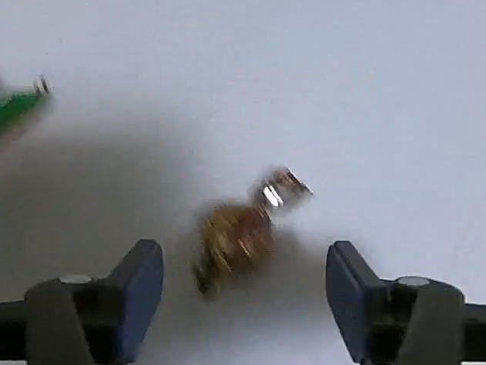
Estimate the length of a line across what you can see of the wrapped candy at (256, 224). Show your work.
True span ≈ 5.1 cm
Endpoints: (196, 260), (310, 192)
Span in the image = √((310 - 196)² + (260 - 192)²) = 133 px
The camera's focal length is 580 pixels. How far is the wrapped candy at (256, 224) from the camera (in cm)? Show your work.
Distance from the camera = focal length · true span / span in the image = 580 · 5.1 / 133 = 22.2 cm
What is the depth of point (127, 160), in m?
0.245
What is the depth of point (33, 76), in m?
0.293
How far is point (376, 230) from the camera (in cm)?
20.8
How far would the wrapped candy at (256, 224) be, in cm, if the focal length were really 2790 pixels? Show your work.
Distance from the camera = focal length · true span / span in the image = 2790 · 5.1 / 133 = 107.0 cm
